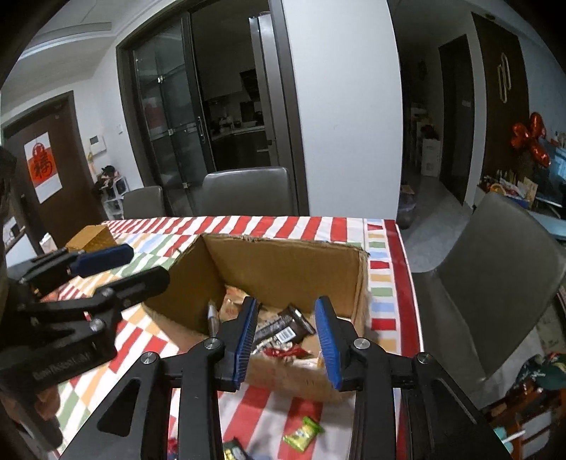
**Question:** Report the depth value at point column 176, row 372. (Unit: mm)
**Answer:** 62

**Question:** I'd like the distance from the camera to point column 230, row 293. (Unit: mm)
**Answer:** 335

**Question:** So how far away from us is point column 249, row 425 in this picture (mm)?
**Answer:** 207

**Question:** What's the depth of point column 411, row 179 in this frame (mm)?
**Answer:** 2666

